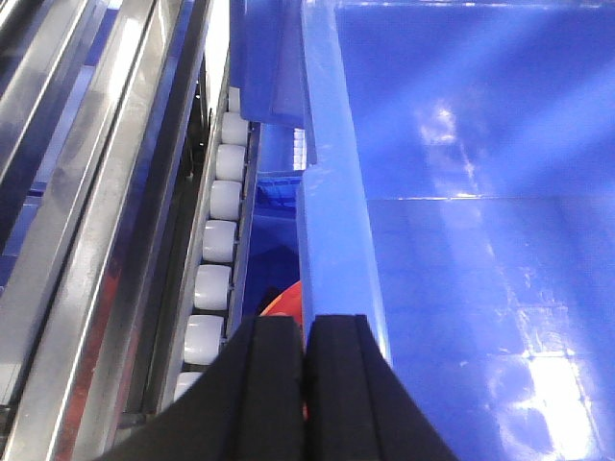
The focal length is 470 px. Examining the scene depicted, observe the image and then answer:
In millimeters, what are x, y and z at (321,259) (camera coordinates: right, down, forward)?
(9, 17, 159)

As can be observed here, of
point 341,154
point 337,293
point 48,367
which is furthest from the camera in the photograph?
point 48,367

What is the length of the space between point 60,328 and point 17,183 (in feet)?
0.37

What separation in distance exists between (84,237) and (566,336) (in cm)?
33.2

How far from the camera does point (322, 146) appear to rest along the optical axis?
0.18 m

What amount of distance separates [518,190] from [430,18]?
0.18m

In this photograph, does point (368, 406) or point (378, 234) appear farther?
point (378, 234)

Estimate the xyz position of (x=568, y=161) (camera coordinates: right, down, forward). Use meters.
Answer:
(0.199, -0.034, 0.350)

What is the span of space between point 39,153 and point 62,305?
13.3 cm

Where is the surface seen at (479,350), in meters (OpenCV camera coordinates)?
(0.122, 0.093, 0.318)

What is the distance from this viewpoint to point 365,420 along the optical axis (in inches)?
2.99

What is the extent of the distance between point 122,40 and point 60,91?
8.4 cm

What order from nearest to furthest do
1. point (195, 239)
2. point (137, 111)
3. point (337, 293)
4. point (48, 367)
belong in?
point (337, 293) < point (48, 367) < point (195, 239) < point (137, 111)

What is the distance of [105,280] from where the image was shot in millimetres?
313

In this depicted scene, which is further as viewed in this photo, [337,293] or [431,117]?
[431,117]

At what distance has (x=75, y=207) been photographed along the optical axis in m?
0.33

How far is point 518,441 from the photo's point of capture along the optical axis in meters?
0.29

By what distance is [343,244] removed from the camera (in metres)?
0.16

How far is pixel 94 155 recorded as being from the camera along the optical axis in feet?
1.19

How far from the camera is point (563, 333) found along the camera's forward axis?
0.33 metres

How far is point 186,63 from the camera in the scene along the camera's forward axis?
484mm

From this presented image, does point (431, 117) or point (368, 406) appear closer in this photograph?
point (368, 406)
